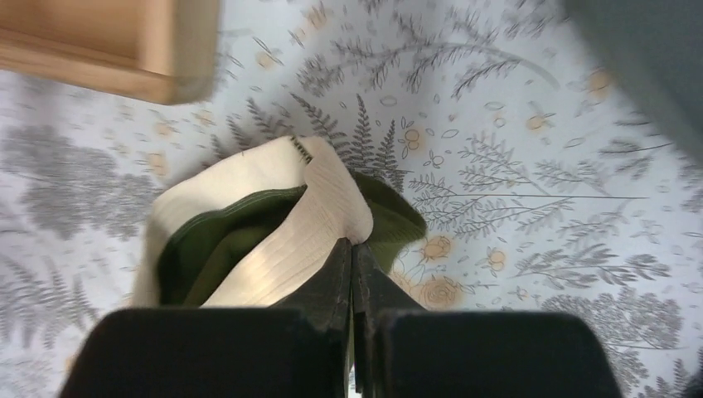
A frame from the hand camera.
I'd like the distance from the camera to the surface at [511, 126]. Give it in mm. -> 231 millimeters
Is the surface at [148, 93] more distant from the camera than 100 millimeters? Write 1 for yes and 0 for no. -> 1
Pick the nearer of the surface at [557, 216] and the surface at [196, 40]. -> the surface at [196, 40]
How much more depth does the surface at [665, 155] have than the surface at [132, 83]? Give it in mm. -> 44 millimeters
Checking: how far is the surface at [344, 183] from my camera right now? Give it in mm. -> 173 millimeters
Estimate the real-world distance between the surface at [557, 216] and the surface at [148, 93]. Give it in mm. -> 265 millimeters
